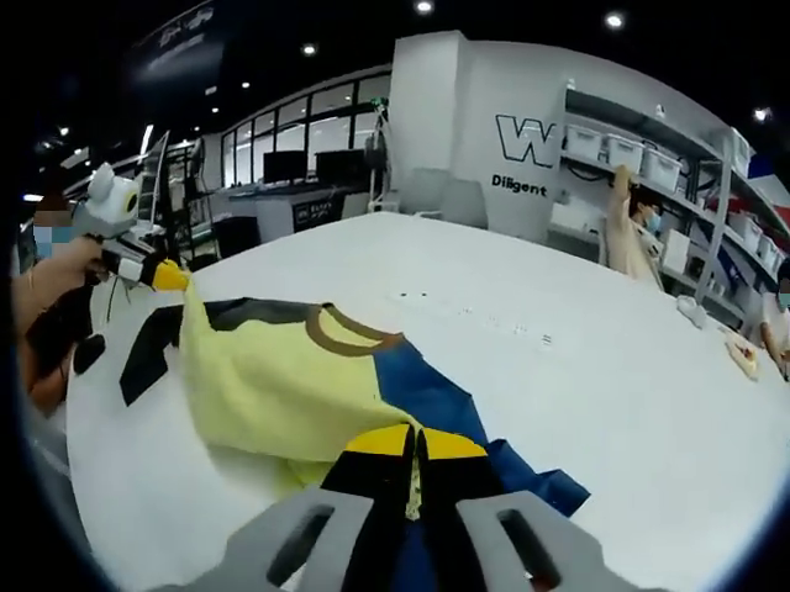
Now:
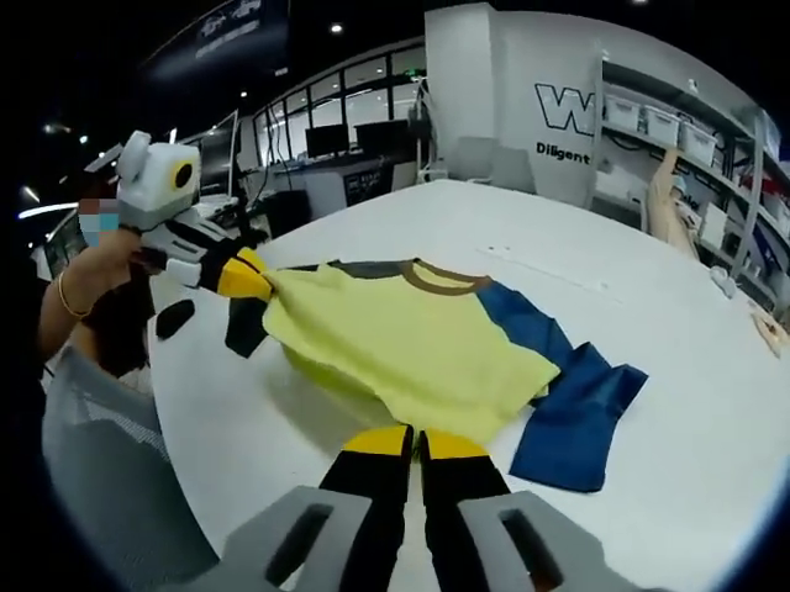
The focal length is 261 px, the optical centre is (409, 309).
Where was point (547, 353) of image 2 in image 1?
hidden
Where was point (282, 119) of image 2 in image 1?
[248, 140]
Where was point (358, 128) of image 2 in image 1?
[318, 156]
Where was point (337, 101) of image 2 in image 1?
[302, 127]
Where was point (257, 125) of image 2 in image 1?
[224, 144]
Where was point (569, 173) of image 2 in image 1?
[525, 205]
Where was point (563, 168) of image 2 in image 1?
[518, 200]
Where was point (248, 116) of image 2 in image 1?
[218, 134]
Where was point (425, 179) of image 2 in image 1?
[374, 211]
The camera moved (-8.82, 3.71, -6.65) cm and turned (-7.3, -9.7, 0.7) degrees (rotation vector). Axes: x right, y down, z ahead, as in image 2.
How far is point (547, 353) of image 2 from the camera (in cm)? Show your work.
In image 1: hidden, so can't triangulate
Depth by eye ≈ 26.3 cm
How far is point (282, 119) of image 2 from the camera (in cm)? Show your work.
In image 1: (248, 140)
Lens distortion: too large to triangulate
Depth by eye ≈ 397.0 cm
